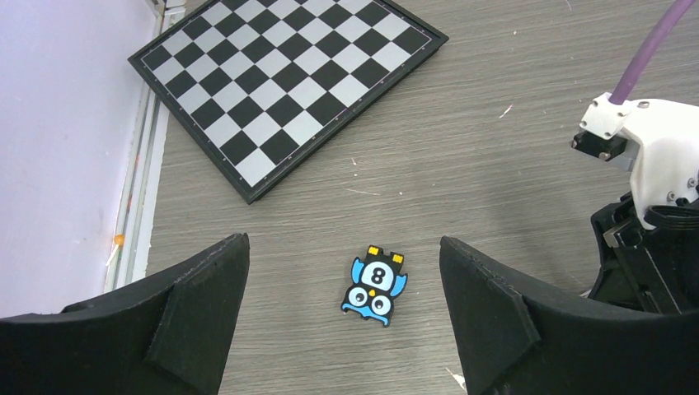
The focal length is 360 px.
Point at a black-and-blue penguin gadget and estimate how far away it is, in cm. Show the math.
Location: (379, 281)
Endpoints: (362, 316), (386, 255)
Size in pixels = √((386 − 362)² + (316 − 255)²) = 66 px
Real size ≈ 6.1 cm
Depth = focal length × real size / size in pixels = 360 × 6.1 / 66 = 33.3 cm
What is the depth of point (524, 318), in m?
0.077
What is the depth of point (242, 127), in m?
0.423
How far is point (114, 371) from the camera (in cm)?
6.5
